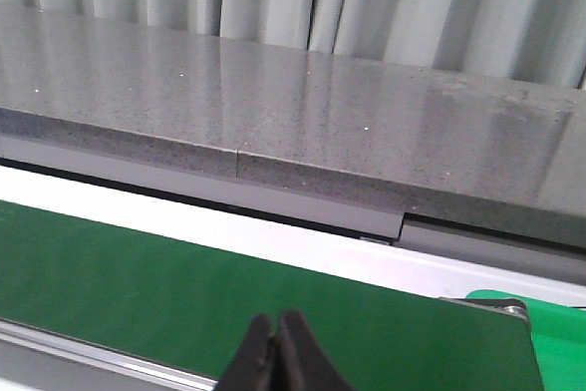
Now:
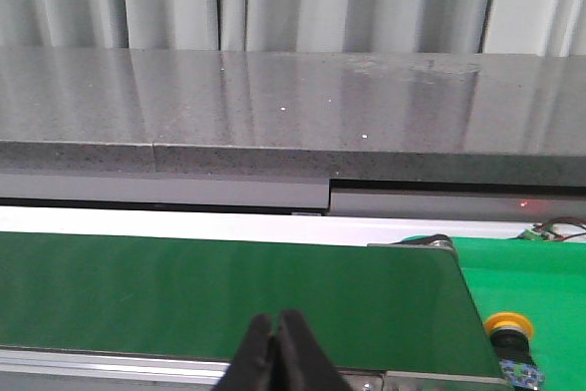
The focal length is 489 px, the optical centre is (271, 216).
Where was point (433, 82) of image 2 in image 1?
[525, 117]
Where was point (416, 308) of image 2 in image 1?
[482, 379]
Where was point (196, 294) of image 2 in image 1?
hidden
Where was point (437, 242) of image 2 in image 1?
[510, 308]
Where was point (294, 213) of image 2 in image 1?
[362, 238]
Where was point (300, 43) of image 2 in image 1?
[390, 52]
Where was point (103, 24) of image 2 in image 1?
[198, 9]
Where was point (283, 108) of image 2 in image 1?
[366, 127]
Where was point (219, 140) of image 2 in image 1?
[301, 155]
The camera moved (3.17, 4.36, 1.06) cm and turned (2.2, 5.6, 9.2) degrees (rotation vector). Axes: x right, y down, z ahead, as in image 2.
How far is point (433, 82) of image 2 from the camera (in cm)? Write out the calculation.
In image 1: (525, 117)
Lens distortion: small
Corrected for the turn = (525, 117) rotated by (-2.2, -5.6, -9.2) degrees = (449, 107)
Disparity in y = 107 - 82 = 25 px
Pixels from centre = 107 - 216 = -109 px
Depth = (focal length * move down - pixels from centre * move ahead) / disparity = (489 * 4.36 - (-109) * 1.06) / 25 = (2132.04 - (-115.54)) / 25 = 2247.58 / 25 = 89.9 cm
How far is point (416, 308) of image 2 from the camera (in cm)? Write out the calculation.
In image 1: (482, 379)
Lens distortion: small
Corrected for the turn = (482, 379) rotated by (-2.2, -5.6, -9.2) degrees = (454, 362)
Disparity in y = 362 - 308 = 54 px
Pixels from centre = 362 - 216 = 146 px
Depth = (focal length * move down - pixels from centre * move ahead) / disparity = (489 * 4.36 - 146 * 1.06) / 54 = (2132.04 - 154.76) / 54 = 1977.28 / 54 = 36.6 cm
